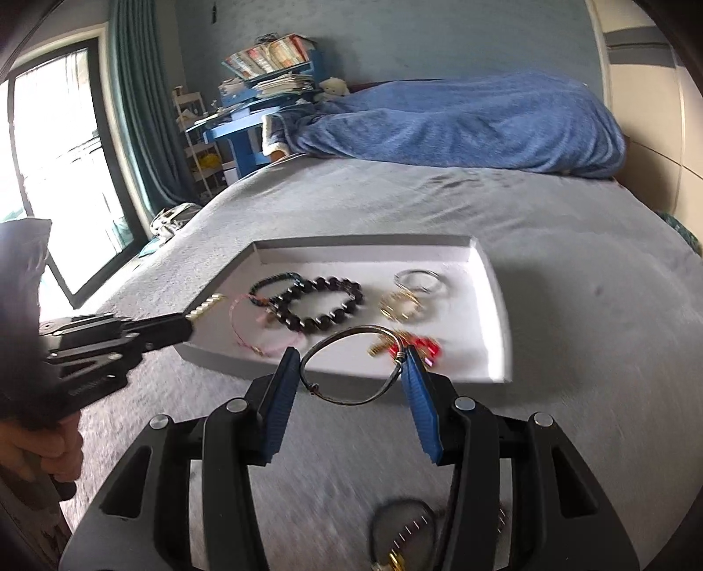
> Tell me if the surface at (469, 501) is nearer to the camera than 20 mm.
No.
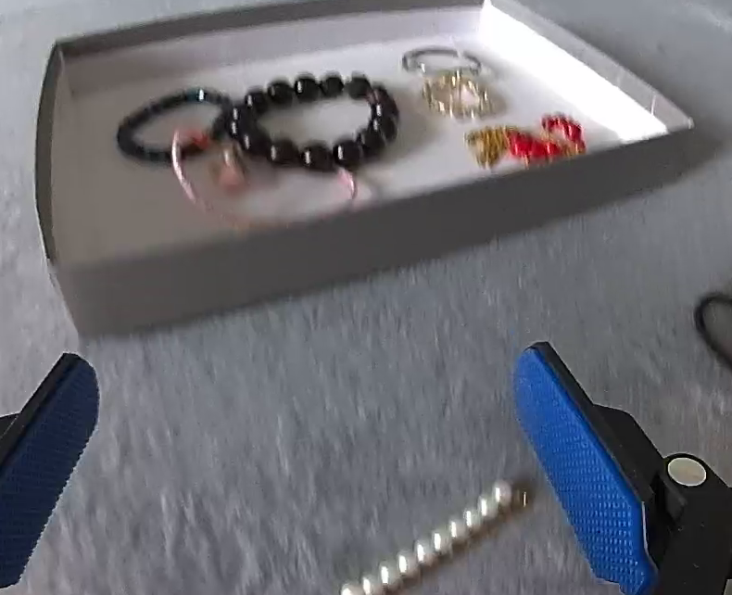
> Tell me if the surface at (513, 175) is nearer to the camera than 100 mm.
No.
